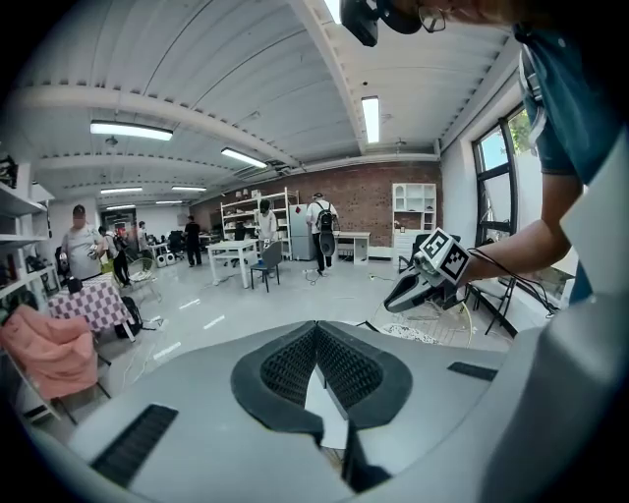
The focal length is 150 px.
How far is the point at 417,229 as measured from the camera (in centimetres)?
351.9

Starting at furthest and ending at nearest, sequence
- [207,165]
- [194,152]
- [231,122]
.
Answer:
[207,165] > [194,152] > [231,122]

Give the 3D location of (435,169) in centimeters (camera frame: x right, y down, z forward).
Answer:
(321.0, -205.0, 300.4)

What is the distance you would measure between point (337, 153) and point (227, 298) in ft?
14.680

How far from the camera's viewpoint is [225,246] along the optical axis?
2614 mm

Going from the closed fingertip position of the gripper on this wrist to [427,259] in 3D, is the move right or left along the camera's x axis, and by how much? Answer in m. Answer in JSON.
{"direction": "right", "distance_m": 0.215}

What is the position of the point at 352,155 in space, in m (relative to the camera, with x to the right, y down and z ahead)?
(1.126, -2.720, 3.942)

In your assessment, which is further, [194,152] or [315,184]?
[315,184]

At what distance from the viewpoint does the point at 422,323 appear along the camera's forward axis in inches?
58.82

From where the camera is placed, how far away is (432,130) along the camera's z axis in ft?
7.196

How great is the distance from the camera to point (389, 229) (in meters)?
3.878

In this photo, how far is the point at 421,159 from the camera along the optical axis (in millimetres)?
2998

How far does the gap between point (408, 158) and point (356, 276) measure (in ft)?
10.677

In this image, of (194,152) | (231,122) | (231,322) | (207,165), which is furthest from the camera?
(207,165)

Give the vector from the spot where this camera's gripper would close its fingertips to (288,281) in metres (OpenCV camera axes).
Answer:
(-0.538, 0.654, 2.829)

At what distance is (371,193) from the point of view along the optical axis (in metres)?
3.839

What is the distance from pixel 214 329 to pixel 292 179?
454.4 centimetres

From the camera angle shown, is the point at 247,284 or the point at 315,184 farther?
the point at 315,184

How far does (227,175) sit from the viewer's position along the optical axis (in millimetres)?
4434

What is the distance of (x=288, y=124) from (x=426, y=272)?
3.355m

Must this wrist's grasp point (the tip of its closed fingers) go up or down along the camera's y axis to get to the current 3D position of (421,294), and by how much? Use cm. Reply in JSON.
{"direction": "down", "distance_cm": 3.6}

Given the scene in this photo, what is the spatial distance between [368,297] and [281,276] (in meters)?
1.866

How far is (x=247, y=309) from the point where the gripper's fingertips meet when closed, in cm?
224.6

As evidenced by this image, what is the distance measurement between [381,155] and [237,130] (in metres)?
3.357

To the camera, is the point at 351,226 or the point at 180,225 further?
the point at 180,225

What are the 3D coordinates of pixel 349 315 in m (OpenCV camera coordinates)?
(0.457, 0.909, 1.813)

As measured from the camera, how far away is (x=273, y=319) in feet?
5.727
